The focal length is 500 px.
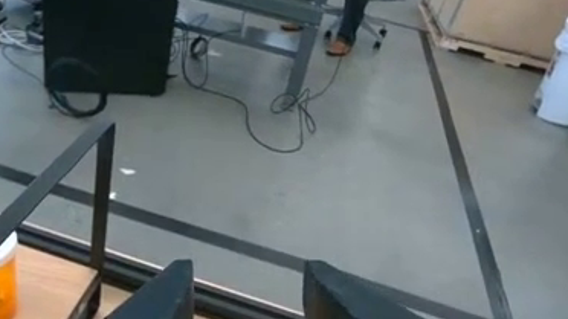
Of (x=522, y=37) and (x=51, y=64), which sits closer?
(x=51, y=64)

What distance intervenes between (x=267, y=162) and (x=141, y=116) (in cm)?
62.1

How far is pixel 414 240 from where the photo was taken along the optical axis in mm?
2045

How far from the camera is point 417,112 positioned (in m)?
3.110

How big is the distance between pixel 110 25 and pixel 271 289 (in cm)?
133.6

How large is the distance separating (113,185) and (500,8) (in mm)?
3335

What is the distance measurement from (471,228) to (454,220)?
7.4cm

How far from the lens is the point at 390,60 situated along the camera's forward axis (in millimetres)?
3754

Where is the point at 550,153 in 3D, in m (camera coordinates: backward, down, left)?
(-3.134, -0.027, -1.522)

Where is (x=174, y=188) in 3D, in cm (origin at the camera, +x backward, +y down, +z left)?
(-188.7, 11.2, 42.6)

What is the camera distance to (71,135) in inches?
79.60

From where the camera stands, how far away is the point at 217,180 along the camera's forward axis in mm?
2000

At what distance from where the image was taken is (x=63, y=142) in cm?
196.6

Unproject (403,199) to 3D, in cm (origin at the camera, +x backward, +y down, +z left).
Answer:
(-228.1, 17.9, -51.6)

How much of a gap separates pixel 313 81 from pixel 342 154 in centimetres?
80.0

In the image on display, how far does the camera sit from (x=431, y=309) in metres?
1.745

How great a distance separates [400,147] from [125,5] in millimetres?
1520

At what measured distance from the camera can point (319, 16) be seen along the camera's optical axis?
240.3 centimetres

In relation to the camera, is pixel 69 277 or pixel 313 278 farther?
pixel 69 277

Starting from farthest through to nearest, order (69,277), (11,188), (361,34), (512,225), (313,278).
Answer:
(361,34) → (512,225) → (11,188) → (69,277) → (313,278)

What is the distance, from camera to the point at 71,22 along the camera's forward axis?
205.0 cm

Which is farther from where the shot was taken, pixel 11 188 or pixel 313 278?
pixel 11 188

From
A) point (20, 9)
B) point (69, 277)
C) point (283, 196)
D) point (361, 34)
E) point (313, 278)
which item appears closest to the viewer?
point (313, 278)
